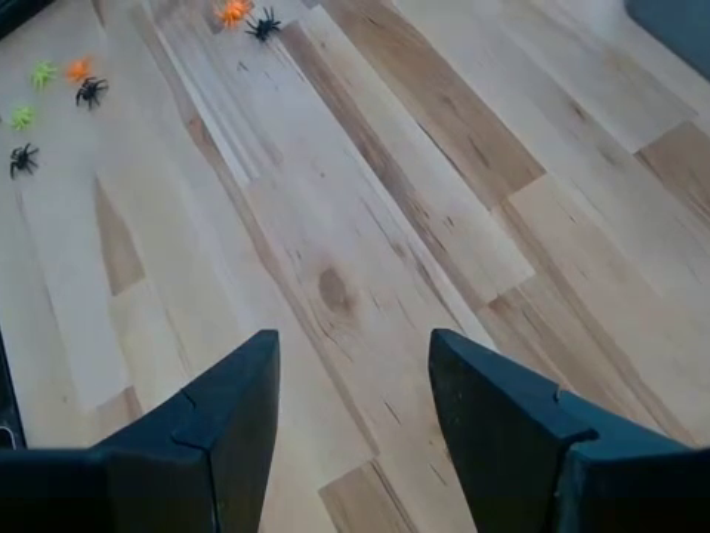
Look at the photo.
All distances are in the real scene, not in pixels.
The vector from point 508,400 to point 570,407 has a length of 0.8 cm.
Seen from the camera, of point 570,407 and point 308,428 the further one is point 308,428.
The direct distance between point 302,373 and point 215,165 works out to 17.8 cm.
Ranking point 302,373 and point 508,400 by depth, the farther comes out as point 302,373.
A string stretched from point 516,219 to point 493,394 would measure 24.5 cm.
